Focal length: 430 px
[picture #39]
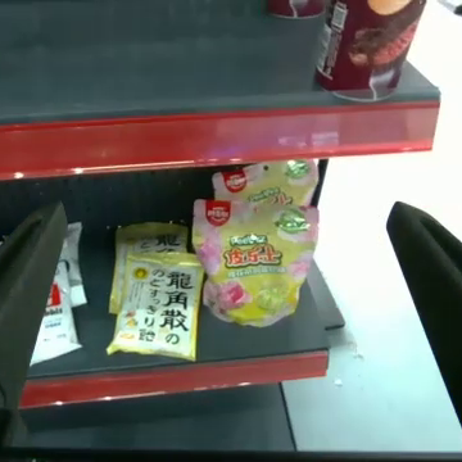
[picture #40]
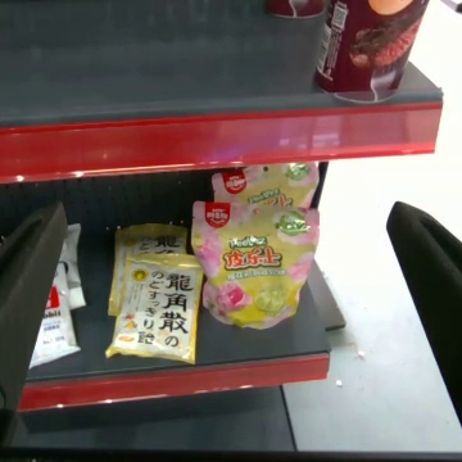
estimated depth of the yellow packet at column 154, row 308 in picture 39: 682 mm.
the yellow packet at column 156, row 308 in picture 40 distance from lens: 680 mm.
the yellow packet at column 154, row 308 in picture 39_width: 125 mm.
